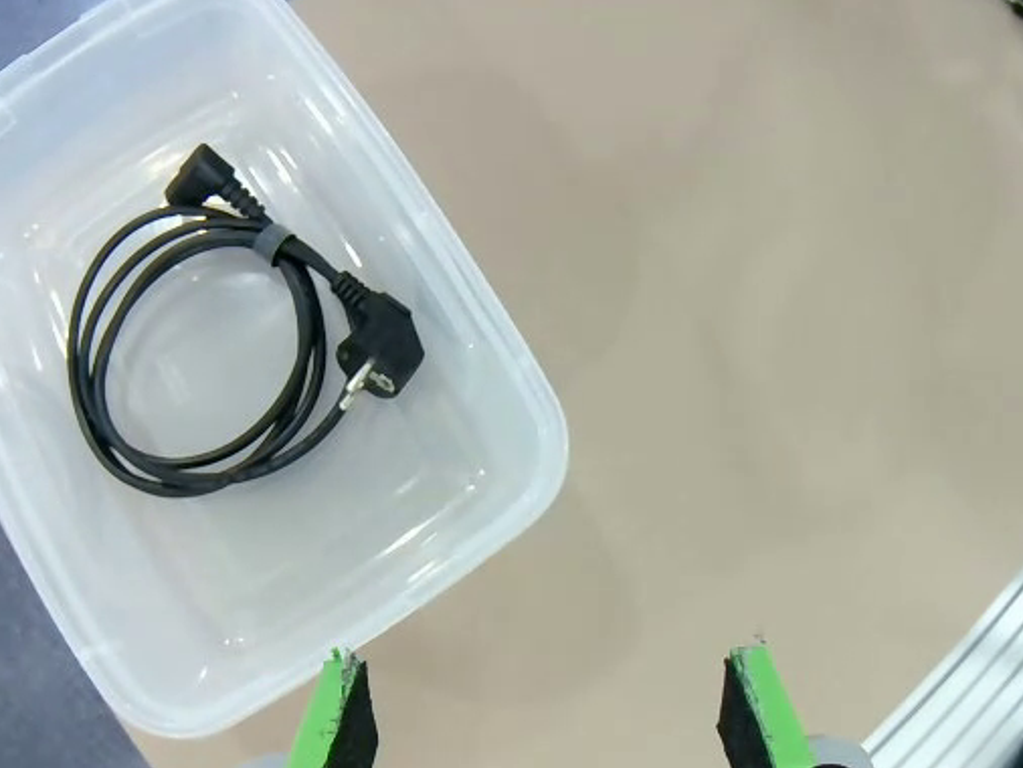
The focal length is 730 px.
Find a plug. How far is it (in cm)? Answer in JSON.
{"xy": [381, 354], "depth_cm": 32.8}
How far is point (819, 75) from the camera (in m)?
0.441
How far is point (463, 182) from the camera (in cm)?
39.5
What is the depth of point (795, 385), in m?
0.412
